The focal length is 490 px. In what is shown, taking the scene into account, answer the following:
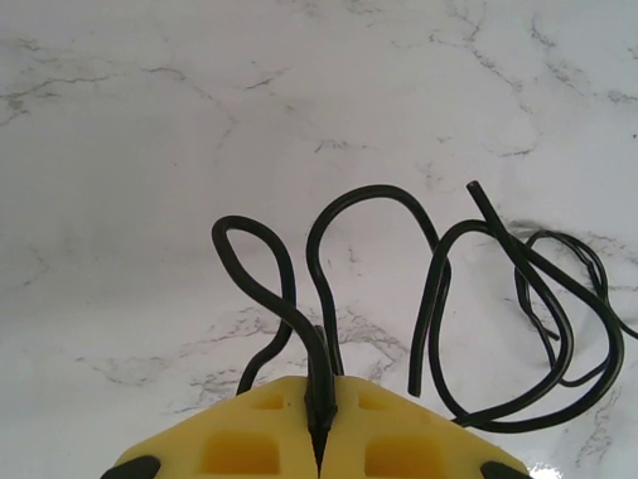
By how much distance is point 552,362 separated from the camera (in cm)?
22.8

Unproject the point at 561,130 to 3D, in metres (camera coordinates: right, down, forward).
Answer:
(0.121, -0.054, 0.247)

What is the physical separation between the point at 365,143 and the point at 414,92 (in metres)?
0.04

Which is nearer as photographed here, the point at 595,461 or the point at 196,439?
the point at 196,439

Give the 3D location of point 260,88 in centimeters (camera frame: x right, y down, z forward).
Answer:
(-2.7, -6.8, 22.6)

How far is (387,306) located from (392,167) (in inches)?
2.55

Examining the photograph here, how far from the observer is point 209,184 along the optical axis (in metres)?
0.22

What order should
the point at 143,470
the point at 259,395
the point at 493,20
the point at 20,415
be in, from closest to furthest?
the point at 143,470 → the point at 259,395 → the point at 20,415 → the point at 493,20

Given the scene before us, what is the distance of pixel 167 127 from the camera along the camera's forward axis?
0.22 meters

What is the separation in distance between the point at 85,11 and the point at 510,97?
0.663ft

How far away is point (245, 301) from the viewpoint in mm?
212

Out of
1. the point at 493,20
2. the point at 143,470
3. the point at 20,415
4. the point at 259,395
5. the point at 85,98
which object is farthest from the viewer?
the point at 493,20

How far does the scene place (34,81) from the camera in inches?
8.30

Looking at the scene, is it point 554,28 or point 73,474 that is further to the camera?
point 554,28

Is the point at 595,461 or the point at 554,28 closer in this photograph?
the point at 595,461

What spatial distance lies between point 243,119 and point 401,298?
0.353 feet

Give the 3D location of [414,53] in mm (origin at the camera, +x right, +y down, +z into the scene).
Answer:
(46, -90, 240)

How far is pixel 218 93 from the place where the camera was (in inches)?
8.76

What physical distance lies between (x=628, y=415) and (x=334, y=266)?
0.16 m

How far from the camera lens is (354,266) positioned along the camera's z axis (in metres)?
0.22

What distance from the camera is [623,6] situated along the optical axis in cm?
26.2

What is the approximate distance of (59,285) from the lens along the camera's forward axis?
0.20 metres

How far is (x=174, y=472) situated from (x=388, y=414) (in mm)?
33
